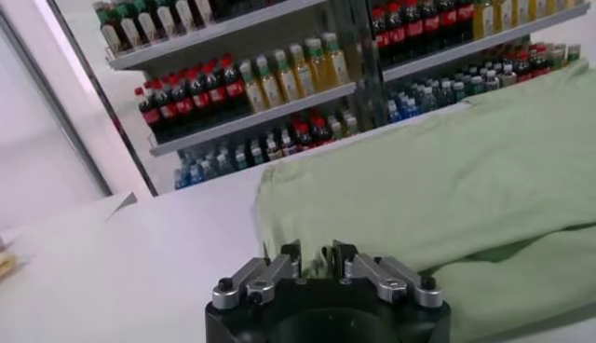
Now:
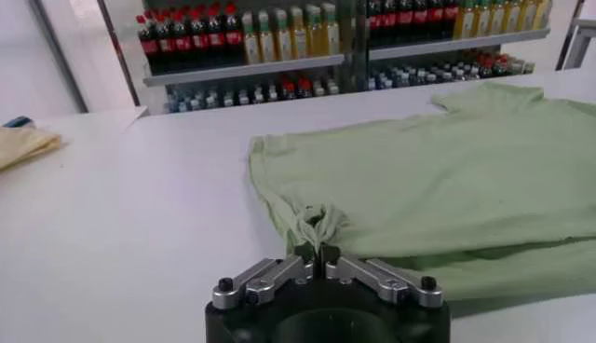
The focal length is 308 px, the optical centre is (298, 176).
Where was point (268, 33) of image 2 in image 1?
[270, 76]
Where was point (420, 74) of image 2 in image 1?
[445, 84]
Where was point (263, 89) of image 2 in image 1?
[275, 136]
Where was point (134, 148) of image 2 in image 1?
[96, 262]
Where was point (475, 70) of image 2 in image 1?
[508, 67]
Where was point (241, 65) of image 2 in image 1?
[248, 115]
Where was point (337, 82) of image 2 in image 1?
[354, 112]
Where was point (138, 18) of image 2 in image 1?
[136, 90]
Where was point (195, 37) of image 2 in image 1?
[195, 97]
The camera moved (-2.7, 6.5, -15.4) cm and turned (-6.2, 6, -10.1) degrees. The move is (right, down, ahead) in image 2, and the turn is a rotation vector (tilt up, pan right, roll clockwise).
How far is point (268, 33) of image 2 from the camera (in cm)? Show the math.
In image 1: (270, 76)
Lens distortion: small
With the camera's turn undone = (270, 76) rotated by (6.2, -6, 10.1) degrees = (257, 30)
Disparity in x = 257 − 268 = -11 px
Pixels from centre = 257 − 298 = -41 px
Depth = (focal length × move right − pixels from centre × move ahead) ÷ disparity = (308 × (-2.7) − (-41) × (-15.4)) ÷ (-11) = (-831.6 − 631.4) ÷ (-11) = -1463 ÷ (-11) = 133.0 cm
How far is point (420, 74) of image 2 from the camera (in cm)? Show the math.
In image 1: (445, 84)
Lens distortion: small
With the camera's turn undone = (445, 84) rotated by (6.2, -6, 10.1) degrees = (428, 76)
Disparity in x = 428 − 420 = 8 px, too small to triangulate
Estimated depth ≈ 146.3 cm
